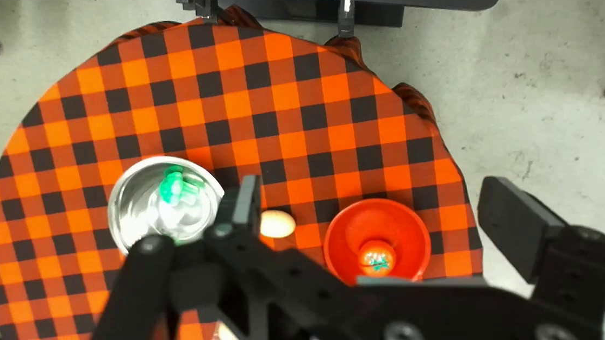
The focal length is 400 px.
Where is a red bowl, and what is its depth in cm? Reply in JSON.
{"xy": [376, 219], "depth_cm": 66.8}
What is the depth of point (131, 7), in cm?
139.7
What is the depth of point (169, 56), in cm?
65.7
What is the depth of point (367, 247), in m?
0.660
